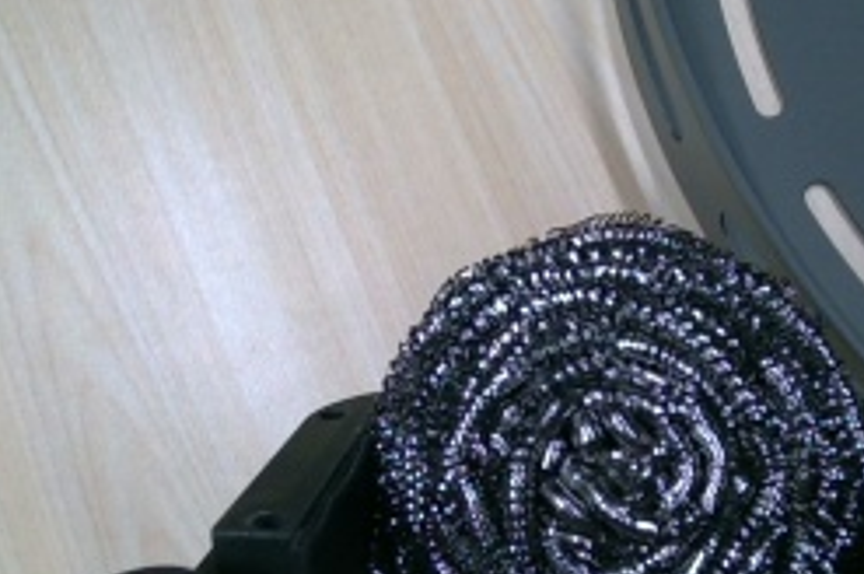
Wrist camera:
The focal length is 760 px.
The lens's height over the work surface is 0.199m.
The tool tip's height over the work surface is 0.086m.
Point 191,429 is 0.000m above the work surface.
